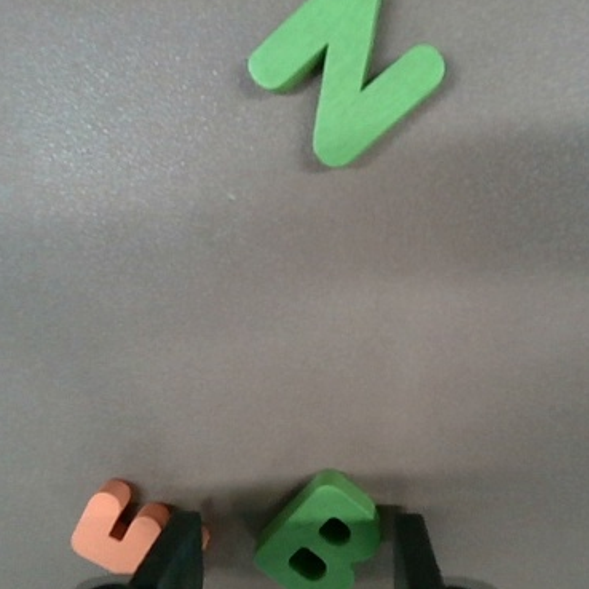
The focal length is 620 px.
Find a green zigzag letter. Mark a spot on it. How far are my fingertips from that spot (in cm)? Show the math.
Where the fingertips would meet: pixel (295, 567), depth ≈ 16.4 cm
Green zigzag letter: pixel (331, 27), depth ≈ 12.3 cm
Ahead = object depth - fingertip depth = 12.3 - 16.4 = -4.1 cm
Right of the fingertips ≈ 1.0 cm
Down from the fingertips ≈ -12.3 cm
Total distance = √(ahead² + right² + down²) = √((-4.1)² + 1.0² + (-12.3)²) = 13.0 cm
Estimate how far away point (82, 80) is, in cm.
13.6
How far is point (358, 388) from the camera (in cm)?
15.1
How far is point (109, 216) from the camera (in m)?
0.144
